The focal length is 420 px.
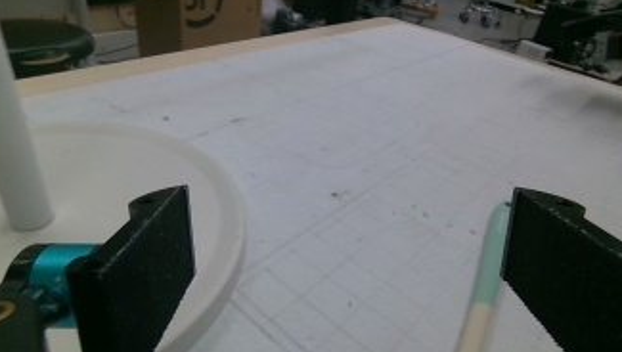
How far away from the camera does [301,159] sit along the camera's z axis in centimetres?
30.4

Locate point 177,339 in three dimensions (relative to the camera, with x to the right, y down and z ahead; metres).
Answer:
(-0.053, 0.064, 0.160)

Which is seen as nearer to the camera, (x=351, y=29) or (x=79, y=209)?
(x=79, y=209)

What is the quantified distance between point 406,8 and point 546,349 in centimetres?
408.9

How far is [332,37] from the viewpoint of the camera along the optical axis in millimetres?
591

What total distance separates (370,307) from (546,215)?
0.417 ft

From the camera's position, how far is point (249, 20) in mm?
1992

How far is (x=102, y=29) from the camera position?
2.423 m

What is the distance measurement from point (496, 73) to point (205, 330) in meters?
0.515

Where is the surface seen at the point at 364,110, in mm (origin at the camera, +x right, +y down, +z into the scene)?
(50, -62, 394)

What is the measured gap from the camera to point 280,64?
0.472m

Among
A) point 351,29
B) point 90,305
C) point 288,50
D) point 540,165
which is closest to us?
point 90,305

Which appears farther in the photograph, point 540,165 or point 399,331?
point 540,165

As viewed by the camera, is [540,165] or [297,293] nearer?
[297,293]

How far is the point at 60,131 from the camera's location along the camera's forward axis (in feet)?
0.901

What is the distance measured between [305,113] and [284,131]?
0.041 m

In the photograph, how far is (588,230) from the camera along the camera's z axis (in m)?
0.076

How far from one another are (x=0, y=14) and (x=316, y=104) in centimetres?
172.7

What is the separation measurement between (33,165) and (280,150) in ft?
0.537

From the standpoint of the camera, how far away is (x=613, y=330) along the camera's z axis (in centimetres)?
6.8

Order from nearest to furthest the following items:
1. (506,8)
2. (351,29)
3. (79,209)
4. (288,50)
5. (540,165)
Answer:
(79,209) → (540,165) → (288,50) → (351,29) → (506,8)

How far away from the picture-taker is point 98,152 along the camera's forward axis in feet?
0.851

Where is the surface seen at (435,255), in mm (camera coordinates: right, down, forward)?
(71, 45, 235)
